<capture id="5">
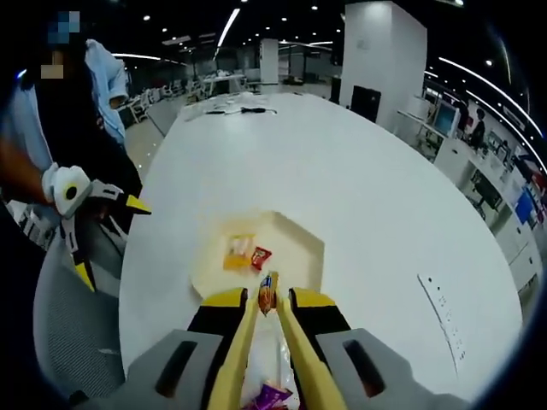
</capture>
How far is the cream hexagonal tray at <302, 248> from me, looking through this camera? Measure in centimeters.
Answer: 31.0
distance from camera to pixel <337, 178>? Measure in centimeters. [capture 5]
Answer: 47.2
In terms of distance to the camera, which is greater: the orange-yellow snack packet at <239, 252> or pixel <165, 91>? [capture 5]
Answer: pixel <165, 91>
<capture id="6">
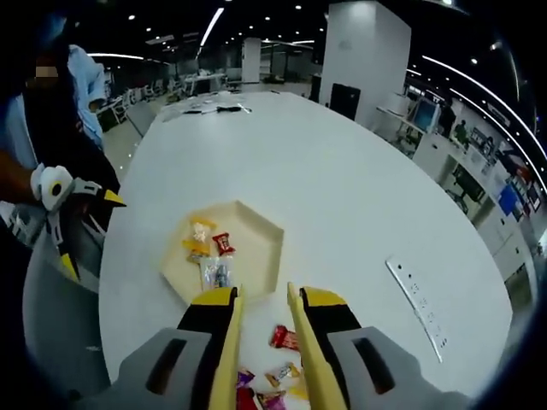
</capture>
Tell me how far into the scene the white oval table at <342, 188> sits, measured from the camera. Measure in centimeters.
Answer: 45.8
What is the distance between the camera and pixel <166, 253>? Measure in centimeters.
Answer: 27.0
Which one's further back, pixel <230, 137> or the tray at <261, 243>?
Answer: pixel <230, 137>
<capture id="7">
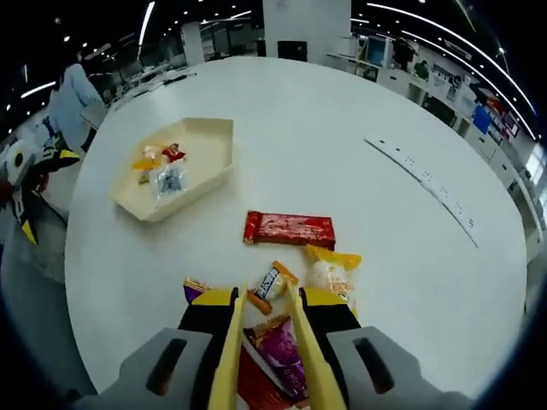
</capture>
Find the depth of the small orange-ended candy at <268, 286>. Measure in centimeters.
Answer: 13.7
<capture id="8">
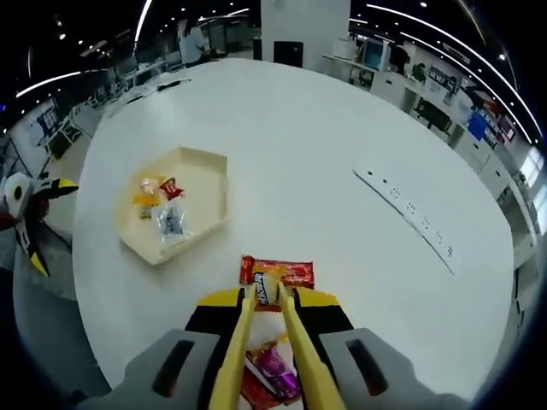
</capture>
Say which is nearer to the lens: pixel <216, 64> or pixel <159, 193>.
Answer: pixel <159, 193>
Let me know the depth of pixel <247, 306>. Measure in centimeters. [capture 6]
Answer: 24.7
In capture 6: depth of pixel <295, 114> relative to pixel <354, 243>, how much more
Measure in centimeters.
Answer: 57.0
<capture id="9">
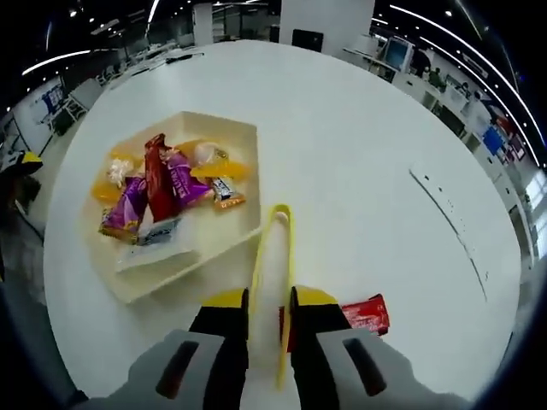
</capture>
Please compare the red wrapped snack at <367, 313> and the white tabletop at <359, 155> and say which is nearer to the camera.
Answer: red wrapped snack
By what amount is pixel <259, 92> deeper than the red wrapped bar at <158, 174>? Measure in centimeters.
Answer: 15.7
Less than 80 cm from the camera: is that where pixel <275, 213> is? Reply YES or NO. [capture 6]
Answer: YES
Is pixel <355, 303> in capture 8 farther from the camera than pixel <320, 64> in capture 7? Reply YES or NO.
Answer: NO
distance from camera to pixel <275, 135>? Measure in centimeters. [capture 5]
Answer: 66.9
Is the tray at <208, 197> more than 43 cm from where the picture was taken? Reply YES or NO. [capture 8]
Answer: NO
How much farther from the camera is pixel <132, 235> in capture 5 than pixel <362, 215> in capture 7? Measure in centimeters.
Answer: 14.9
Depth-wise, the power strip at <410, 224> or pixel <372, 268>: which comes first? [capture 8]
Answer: pixel <372, 268>
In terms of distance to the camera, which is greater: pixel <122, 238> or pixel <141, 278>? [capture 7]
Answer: pixel <122, 238>
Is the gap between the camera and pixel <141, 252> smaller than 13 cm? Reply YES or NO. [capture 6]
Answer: NO
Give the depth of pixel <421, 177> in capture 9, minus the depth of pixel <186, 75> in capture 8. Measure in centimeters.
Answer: -66.8
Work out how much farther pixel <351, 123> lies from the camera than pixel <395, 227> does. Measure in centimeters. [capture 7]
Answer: 13.7
